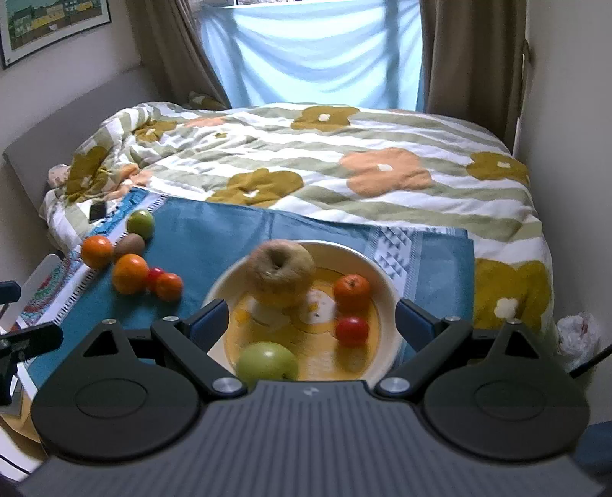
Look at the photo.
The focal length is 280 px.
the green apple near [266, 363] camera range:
21.4 centimeters.
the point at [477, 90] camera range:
106.7 centimeters.
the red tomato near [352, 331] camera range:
25.6 centimeters.
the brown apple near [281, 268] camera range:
27.8 centimeters.
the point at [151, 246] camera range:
41.9 centimeters.
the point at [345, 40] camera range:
126.7 centimeters.
